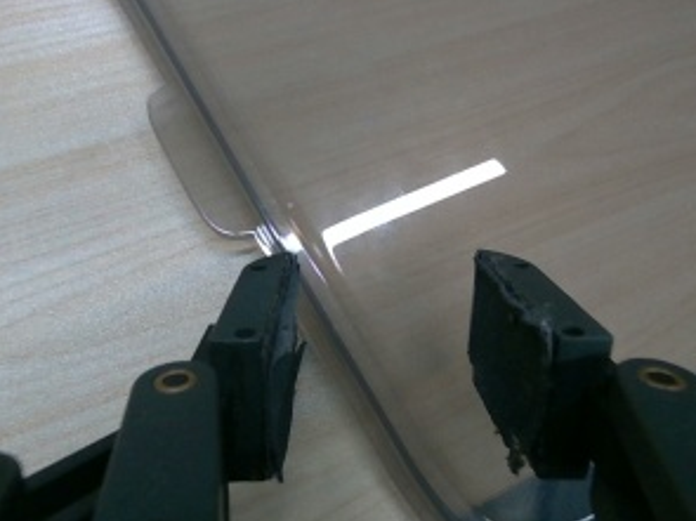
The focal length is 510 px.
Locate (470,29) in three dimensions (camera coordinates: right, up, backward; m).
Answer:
(0.050, 0.095, -0.209)

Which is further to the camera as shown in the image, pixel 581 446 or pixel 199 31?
pixel 199 31

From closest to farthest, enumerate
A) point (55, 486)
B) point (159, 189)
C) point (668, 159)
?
point (55, 486) < point (159, 189) < point (668, 159)

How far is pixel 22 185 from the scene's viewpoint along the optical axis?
6.03 inches

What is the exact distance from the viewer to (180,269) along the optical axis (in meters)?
0.157

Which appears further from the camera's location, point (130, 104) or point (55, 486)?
point (130, 104)

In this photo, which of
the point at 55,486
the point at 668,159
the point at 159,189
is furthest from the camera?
the point at 668,159

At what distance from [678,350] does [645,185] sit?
66 mm

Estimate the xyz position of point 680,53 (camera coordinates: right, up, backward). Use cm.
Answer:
(15.2, 9.5, -23.2)

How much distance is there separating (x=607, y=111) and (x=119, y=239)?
0.196 m

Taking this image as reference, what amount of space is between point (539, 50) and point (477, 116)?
0.153 feet

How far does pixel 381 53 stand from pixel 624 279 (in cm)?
12.6

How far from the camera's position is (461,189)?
18.8 cm

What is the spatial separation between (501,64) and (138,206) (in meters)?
0.150

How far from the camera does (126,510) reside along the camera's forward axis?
0.050 metres

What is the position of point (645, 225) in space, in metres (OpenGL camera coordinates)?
(0.118, 0.014, -0.202)

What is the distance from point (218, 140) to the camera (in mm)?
173

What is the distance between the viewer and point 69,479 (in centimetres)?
6.4

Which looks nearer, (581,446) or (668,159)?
(581,446)

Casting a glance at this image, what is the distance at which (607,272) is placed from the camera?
0.632 ft

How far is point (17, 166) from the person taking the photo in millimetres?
154

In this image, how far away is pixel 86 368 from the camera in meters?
0.143

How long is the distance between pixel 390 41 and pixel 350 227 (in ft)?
0.259
